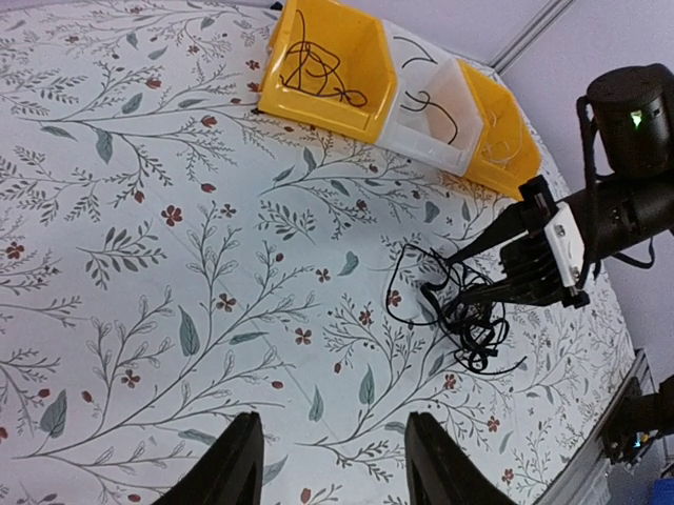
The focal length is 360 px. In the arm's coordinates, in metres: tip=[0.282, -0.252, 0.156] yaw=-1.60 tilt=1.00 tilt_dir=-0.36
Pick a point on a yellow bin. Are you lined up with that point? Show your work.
Yellow bin: pixel (331, 79)
Where the gripper would land if lowered vertically: (233, 418)
Error right in the image: about 0.063 m
Error up in the image: about 0.357 m
Image right, in the arm's axes = (cos(yaw), sin(yaw)) = (cos(-1.60), sin(-1.60)) = (-0.029, -1.000)
Image up, in the arm's axes = (-sin(yaw), cos(yaw)) = (1.000, -0.029)
Move = error right * image right + error up * image up = 0.063 * (-0.029, -1.000) + 0.357 * (1.000, -0.029) = (0.355, -0.073) m
Goal = tip + move = (0.282, -0.252) + (0.355, -0.073) = (0.637, -0.325) m
Distance to move = sqrt(0.355^2 + (-0.073)^2) = 0.362 m
Lined up (within 0.02 m)? 0.362 >= 0.02, so no
